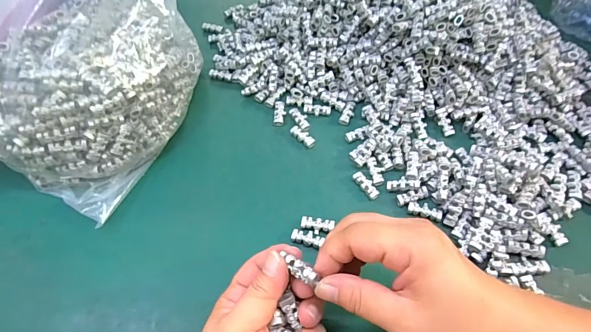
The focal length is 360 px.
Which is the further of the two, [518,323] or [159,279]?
[159,279]

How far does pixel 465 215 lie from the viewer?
322 mm

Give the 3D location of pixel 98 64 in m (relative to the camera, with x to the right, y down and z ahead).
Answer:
(-0.178, -0.092, 0.326)

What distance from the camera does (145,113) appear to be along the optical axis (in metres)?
0.35

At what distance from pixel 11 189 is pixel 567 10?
0.67 metres

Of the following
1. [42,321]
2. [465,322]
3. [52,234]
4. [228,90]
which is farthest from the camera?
[228,90]

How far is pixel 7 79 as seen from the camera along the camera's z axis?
30.9cm

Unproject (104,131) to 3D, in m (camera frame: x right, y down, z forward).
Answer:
(-0.174, -0.031, 0.329)

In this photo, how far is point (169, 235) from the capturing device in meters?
0.33

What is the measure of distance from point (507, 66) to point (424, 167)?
15.3cm

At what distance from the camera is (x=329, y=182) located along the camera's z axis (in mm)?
356

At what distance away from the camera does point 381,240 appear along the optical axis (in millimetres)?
203

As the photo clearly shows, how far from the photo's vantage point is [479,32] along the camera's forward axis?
1.231 ft

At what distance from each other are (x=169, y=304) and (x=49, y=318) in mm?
96

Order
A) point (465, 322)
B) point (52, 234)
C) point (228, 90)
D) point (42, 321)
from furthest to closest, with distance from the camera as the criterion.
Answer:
point (228, 90) → point (52, 234) → point (42, 321) → point (465, 322)

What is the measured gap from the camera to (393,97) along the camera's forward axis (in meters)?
0.39

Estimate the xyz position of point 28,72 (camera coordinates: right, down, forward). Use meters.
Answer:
(-0.231, -0.081, 0.313)

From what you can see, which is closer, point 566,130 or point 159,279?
point 159,279

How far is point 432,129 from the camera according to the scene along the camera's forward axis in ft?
1.25

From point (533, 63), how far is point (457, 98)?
80mm

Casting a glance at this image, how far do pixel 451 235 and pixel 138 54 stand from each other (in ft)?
1.08

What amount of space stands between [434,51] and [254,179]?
0.23 metres

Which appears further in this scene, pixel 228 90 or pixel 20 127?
pixel 228 90
